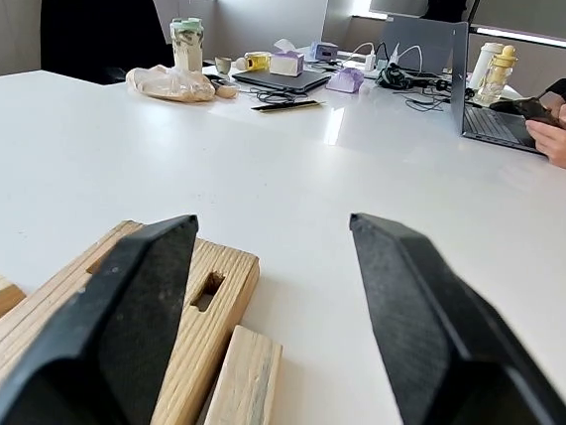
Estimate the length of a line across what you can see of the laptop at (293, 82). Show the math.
Actual size ~ 25.4 cm
Endpoints: (239, 82), (326, 82)
Size in the image = 326 - 239 = 87 px
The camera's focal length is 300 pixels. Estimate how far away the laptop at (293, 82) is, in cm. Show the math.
Distance from the camera = focal length * actual size / size in the image = 300 * 25.4 / 87 = 87.6 cm
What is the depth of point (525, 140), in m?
0.591
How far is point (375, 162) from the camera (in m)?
0.478
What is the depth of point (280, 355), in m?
0.168
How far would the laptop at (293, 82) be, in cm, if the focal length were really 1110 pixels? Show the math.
Distance from the camera = focal length * actual size / size in the image = 1110 * 25.4 / 87 = 324.1 cm
